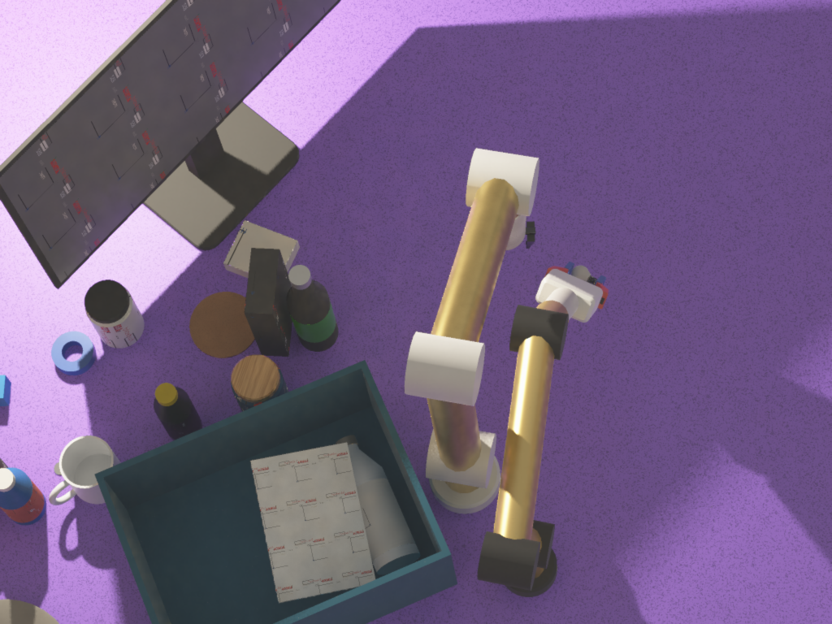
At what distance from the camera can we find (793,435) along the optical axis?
3.069 m

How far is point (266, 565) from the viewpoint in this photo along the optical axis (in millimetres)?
3053

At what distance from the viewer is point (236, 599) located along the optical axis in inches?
119.63

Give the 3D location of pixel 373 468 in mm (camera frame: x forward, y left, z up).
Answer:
(3030, 60, -219)

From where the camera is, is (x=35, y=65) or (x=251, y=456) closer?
(x=251, y=456)

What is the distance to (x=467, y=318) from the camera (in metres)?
2.635

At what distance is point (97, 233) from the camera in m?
3.073

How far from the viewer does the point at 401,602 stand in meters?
2.991

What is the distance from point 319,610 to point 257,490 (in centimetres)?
22.2

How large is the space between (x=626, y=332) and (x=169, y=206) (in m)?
0.711

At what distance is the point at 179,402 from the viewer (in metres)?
3.010

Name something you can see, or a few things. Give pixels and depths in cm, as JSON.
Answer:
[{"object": "coaster", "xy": [221, 325], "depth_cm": 318.3}, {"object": "bulb", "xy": [583, 275], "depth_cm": 305.3}]

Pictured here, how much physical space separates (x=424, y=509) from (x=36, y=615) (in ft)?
1.925

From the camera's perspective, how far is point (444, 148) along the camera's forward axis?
3263 millimetres

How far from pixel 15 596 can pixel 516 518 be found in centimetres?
81.6

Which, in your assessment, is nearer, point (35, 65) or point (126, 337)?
point (126, 337)

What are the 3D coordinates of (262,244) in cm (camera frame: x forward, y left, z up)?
(319.8, 22.8, 10.0)
